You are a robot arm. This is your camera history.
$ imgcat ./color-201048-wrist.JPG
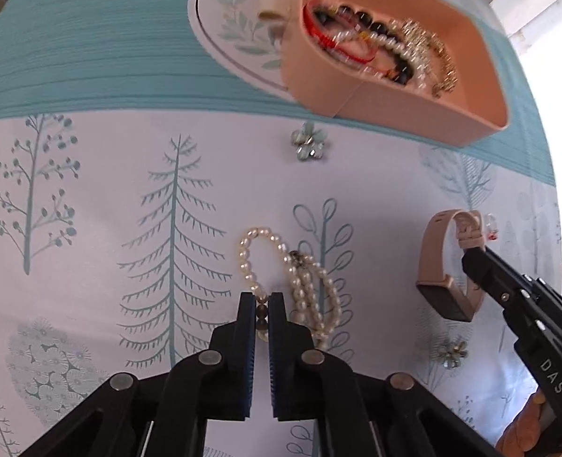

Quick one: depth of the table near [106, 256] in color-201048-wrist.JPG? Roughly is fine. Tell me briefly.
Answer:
Close to 14 cm.
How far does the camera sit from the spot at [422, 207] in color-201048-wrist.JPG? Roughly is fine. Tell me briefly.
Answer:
It's about 18 cm away.
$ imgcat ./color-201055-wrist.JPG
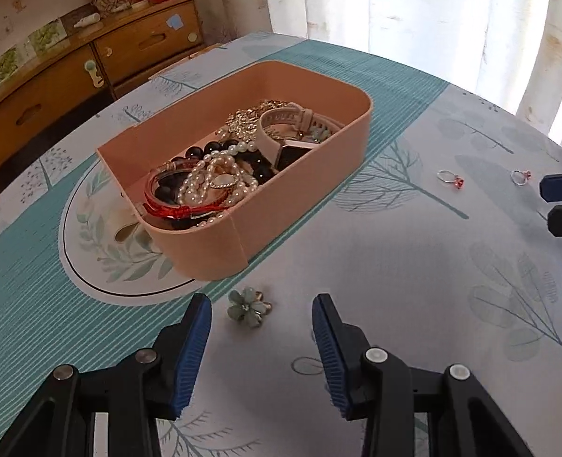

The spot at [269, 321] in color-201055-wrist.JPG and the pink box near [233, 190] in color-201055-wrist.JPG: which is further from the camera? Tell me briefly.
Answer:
The pink box near [233, 190] in color-201055-wrist.JPG is deeper.
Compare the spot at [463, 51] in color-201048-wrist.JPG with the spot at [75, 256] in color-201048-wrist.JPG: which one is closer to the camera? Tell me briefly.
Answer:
Pretty sure it's the spot at [75, 256] in color-201048-wrist.JPG.
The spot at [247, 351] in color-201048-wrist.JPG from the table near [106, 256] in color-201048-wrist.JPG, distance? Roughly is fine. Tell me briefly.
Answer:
~10 cm
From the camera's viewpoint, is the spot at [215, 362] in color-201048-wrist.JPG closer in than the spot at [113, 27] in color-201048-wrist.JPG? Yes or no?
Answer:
Yes
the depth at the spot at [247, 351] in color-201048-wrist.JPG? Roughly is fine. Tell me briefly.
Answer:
I'd say 8 cm.
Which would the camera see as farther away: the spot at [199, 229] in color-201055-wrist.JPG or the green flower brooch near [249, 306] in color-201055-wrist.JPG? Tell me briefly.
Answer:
The green flower brooch near [249, 306] in color-201055-wrist.JPG is more distant.
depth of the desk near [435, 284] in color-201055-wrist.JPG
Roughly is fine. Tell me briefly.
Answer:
Estimated at 15 cm.
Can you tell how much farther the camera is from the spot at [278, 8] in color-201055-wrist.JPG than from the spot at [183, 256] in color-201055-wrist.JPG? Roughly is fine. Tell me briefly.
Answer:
The spot at [278, 8] in color-201055-wrist.JPG sits 41 cm further back.
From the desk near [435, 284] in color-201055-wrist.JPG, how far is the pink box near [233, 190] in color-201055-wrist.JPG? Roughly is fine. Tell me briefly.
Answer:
Just about 13 cm.
